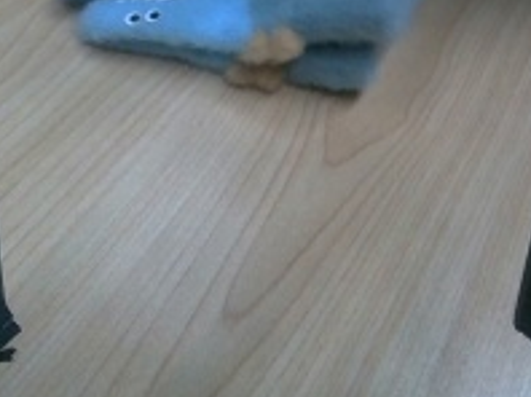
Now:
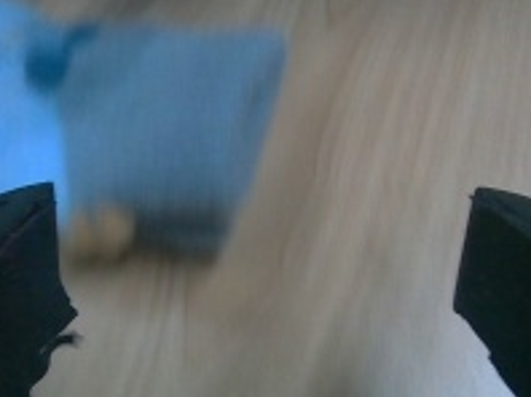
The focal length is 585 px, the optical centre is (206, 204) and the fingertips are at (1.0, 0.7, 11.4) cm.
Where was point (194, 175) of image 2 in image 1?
[367, 4]
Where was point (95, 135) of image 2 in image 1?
out of view
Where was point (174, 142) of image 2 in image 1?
out of view
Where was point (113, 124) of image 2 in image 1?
out of view
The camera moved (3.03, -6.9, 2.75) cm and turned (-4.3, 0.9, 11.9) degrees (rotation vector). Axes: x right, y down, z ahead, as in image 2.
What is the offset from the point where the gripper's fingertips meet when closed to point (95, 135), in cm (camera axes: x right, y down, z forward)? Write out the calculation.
Same point in image 1: out of view, so can't triangulate
Estimated depth ~ 16.5 cm
Right of the camera = (x - centre x) * depth / focal length = (95 - 206) * 16.5 / 585 = -3.1 cm
Down from the camera = (y - centre y) * depth / focal length = (135 - 204) * 16.5 / 585 = -1.9 cm
From the fingertips = (right, down, depth) - fingertips = (-3.1, -1.9, 16.5) - (1.0, 0.7, 11.4) = (-4.1, -2.6, 5.1) cm
Between the fingers? no
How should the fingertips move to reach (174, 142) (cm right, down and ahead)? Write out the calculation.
Same point in image 1: out of view, so can't triangulate
Estimated depth ~ 15.8 cm
Right of the camera = (x - centre x) * depth / focal length = (174 - 206) * 15.8 / 585 = -0.9 cm
Down from the camera = (y - centre y) * depth / focal length = (142 - 204) * 15.8 / 585 = -1.7 cm
From the fingertips = (right, down, depth) - fingertips = (-0.9, -1.7, 15.8) - (1.0, 0.7, 11.4) = (-1.9, -2.4, 4.4) cm
Between the fingers? no
